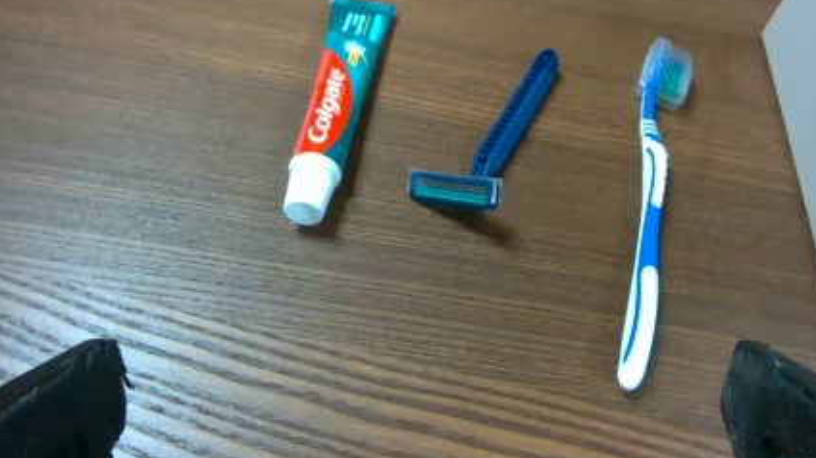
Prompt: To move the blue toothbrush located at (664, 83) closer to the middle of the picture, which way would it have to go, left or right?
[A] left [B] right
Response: A

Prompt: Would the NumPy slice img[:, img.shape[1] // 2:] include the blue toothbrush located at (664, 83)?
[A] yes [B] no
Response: A

